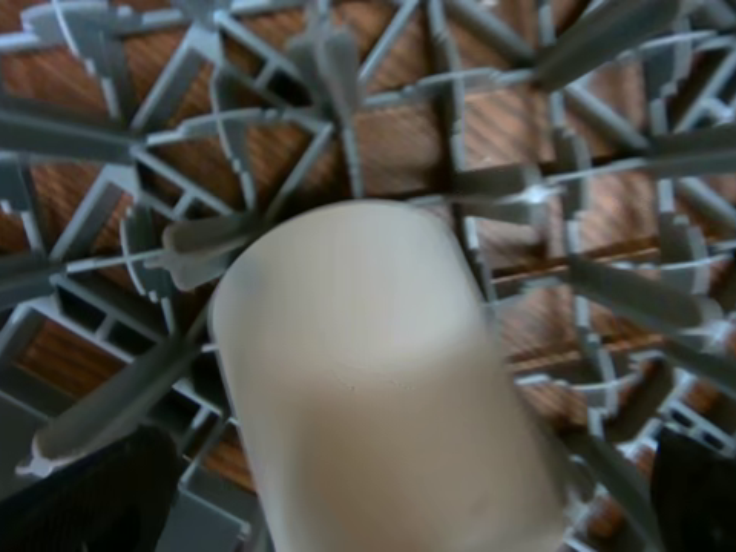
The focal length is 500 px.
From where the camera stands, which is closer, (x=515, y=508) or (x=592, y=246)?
(x=515, y=508)

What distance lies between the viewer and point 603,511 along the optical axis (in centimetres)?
21.0

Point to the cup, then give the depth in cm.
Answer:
(371, 382), 10.2 cm

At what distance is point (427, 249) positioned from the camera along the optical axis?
0.13 m

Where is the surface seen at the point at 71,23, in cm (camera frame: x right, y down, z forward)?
(-8.6, -7.3, 15.3)

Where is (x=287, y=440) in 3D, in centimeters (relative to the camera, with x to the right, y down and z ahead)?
(-1.6, 3.4, 10.4)

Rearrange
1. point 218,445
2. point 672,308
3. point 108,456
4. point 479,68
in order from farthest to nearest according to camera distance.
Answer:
point 218,445
point 479,68
point 672,308
point 108,456

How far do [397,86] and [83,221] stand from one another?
11.7cm

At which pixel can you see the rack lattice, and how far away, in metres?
(661,154), 0.161 metres

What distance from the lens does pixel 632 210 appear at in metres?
0.19

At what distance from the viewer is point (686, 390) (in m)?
0.20

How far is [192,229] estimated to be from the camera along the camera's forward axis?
14.2cm

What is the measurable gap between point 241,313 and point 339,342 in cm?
3.0

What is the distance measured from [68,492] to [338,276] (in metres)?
0.06

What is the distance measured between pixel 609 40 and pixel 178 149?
5.59 inches

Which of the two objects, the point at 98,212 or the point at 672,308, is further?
the point at 98,212

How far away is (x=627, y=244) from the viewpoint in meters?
0.19

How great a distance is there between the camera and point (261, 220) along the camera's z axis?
0.581 feet

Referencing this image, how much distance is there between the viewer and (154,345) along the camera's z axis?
0.19 m
